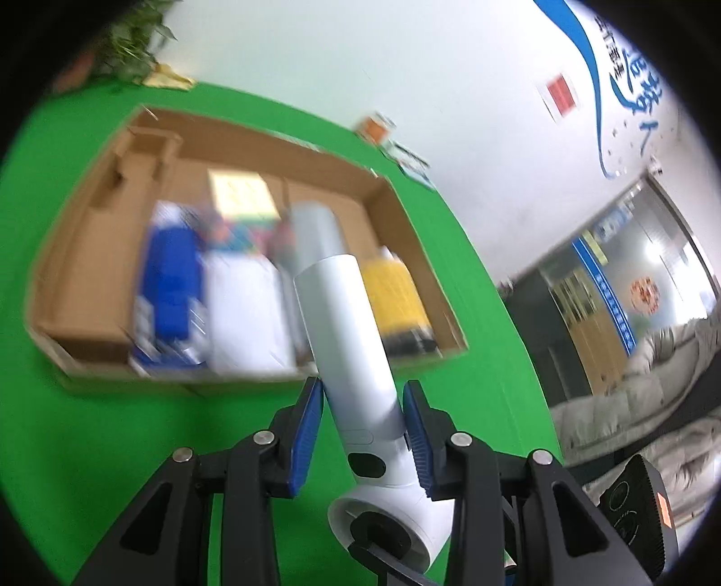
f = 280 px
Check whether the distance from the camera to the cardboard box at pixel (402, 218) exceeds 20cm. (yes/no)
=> Yes
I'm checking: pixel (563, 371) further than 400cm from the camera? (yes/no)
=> No
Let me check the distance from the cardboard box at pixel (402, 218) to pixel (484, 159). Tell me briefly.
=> 95.9cm or so.
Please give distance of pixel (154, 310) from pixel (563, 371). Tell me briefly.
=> It's about 272.1cm.
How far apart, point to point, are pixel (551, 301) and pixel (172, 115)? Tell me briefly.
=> I get 272.6cm.
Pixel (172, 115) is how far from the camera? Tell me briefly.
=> 23.4cm from the camera.
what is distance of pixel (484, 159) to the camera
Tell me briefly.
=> 104.2cm, roughly.
